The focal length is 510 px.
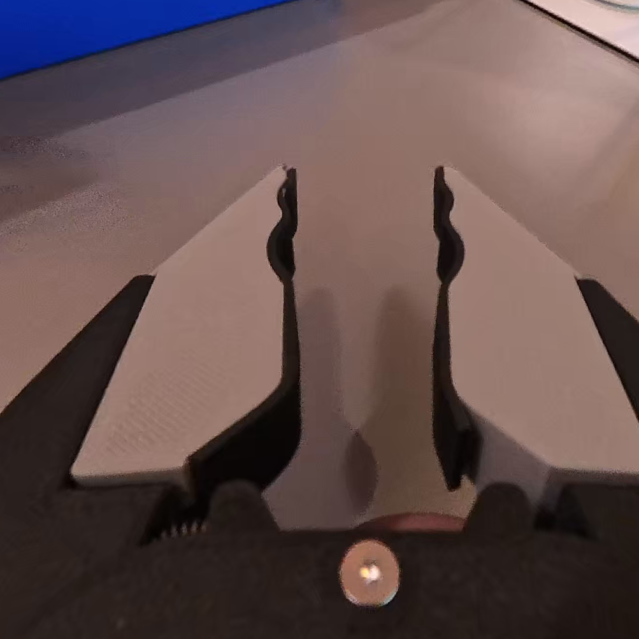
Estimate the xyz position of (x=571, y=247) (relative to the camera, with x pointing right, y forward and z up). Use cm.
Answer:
(11.5, 22.1, 3.4)

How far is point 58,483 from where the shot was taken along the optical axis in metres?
0.069

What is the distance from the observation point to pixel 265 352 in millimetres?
82

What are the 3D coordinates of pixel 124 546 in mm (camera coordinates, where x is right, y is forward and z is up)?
(-20, 63, -23)

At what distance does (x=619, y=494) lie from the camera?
0.063m

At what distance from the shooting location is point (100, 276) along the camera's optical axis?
202 millimetres

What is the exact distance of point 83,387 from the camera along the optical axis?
7.9 centimetres

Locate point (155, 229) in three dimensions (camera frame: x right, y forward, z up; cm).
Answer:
(-6.6, 21.4, 4.0)

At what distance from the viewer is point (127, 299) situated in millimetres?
92

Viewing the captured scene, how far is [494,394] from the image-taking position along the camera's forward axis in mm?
73

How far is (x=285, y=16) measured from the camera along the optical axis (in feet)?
0.953

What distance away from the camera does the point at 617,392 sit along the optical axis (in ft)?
0.237
